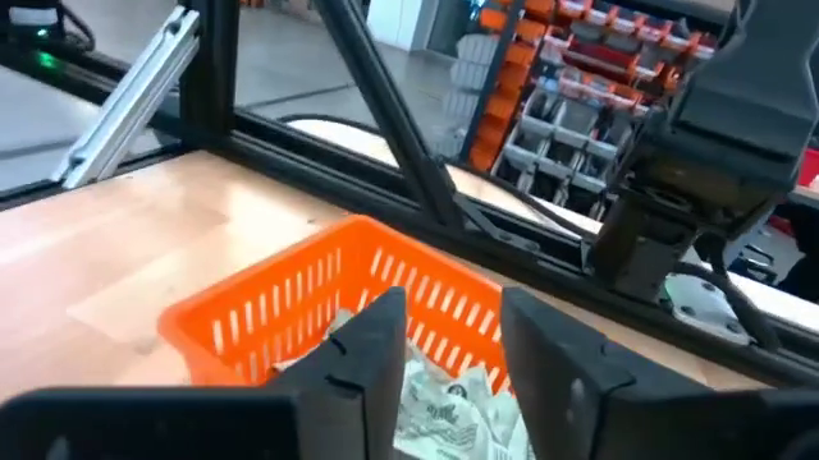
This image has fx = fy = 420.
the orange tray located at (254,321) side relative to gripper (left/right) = left
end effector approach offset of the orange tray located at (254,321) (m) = 0.04
